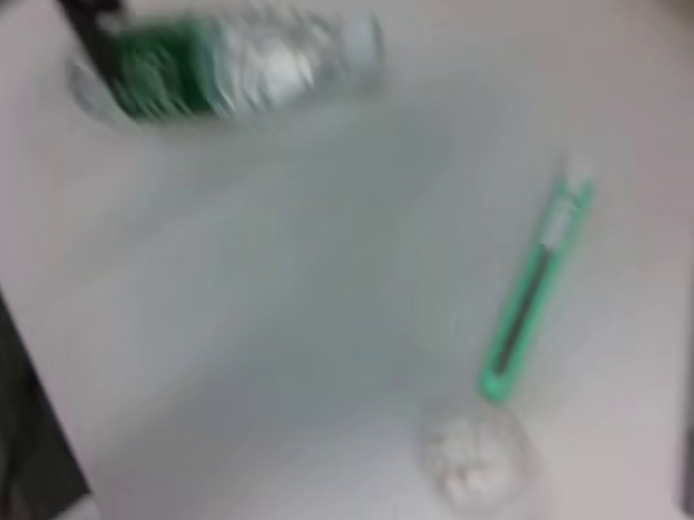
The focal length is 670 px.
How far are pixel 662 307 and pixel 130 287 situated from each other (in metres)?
0.27

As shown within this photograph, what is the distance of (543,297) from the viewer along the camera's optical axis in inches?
12.55

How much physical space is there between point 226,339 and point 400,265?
0.322ft

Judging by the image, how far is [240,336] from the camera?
0.35 m

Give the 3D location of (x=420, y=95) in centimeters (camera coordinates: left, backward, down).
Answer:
(-4.2, -38.2, -9.3)

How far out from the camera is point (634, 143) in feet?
1.11

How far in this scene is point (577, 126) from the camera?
0.35 m

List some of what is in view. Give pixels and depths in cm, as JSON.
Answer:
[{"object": "bottle", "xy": [233, 67], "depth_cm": 36.8}]

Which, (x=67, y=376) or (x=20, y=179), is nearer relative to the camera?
(x=67, y=376)

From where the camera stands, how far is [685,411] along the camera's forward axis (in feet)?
0.94

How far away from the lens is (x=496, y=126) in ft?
1.19

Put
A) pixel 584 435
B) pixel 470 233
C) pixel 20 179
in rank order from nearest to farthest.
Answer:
1. pixel 584 435
2. pixel 470 233
3. pixel 20 179

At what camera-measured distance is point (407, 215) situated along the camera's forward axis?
35.4 centimetres

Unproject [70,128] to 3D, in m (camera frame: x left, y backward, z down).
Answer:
(0.176, -0.438, -0.084)

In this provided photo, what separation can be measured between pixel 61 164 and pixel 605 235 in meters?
0.32

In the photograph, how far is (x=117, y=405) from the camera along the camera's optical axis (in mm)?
354

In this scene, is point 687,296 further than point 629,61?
No

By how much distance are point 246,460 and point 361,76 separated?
0.728 feet
